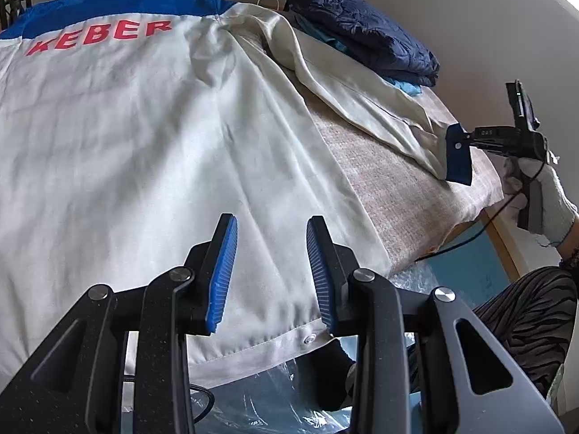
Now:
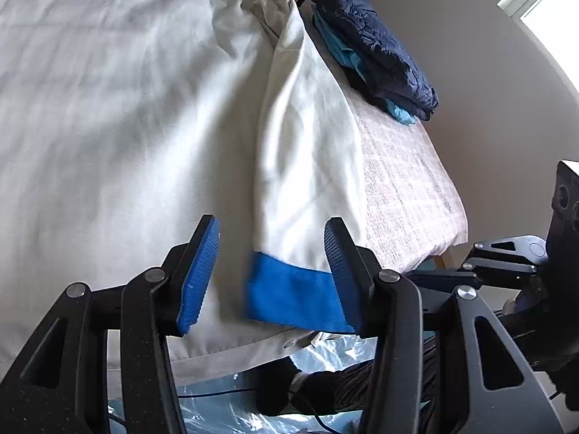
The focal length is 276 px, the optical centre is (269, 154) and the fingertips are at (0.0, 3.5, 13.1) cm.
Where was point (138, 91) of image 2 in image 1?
[130, 141]
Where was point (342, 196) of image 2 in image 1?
[345, 188]
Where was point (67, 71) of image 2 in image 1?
[68, 140]
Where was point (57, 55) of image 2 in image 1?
[57, 128]
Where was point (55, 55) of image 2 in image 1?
[55, 127]
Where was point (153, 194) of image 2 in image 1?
[154, 227]
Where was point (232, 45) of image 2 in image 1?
[209, 73]
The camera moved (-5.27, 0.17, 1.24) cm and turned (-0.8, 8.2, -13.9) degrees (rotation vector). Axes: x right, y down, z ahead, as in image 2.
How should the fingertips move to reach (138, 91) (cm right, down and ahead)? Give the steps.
In image 1: (130, 141)
Lens distortion: large, but it has little effect on this depth
With the camera's turn undone = (130, 141) rotated by (0.8, -8.2, 13.9) degrees = (85, 95)
Disparity in x = 85 - 138 = -53 px
Pixels from centre = 85 - 269 = -184 px
Depth = (focal length * move right - pixels from centre * move ahead) / disparity = (276 * (-5.27) - (-184) * 1.24) / (-53) = (-1454.52 - (-228.16)) / (-53) = -1226.36 / (-53) = 23.1 cm
Right of the camera: about -12.2 cm
Down from the camera: about -5.8 cm
From the fingertips = (right, down, depth) - fingertips = (-12.2, -5.8, 23.1) - (0.0, 3.5, 13.1) = (-12.2, -9.3, 10.0) cm
Between the fingers? no
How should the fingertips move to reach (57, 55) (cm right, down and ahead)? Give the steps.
In image 1: (57, 128)
Lens distortion: large, but it has little effect on this depth
With the camera's turn undone = (57, 128) rotated by (0.8, -8.2, 13.9) degrees = (1, 58)
Disparity in x = 1 - 57 = -56 px
Pixels from centre = 1 - 269 = -268 px
Depth = (focal length * move right - pixels from centre * move ahead) / disparity = (276 * (-5.27) - (-268) * 1.24) / (-56) = (-1454.52 - (-332.32)) / (-56) = -1122.2 / (-56) = 20.0 cm
Right of the camera: about -21.2 cm
Down from the camera: about -9.8 cm
From the fingertips = (right, down, depth) - fingertips = (-21.2, -9.8, 20.0) - (0.0, 3.5, 13.1) = (-21.2, -13.3, 6.9) cm
Between the fingers? no
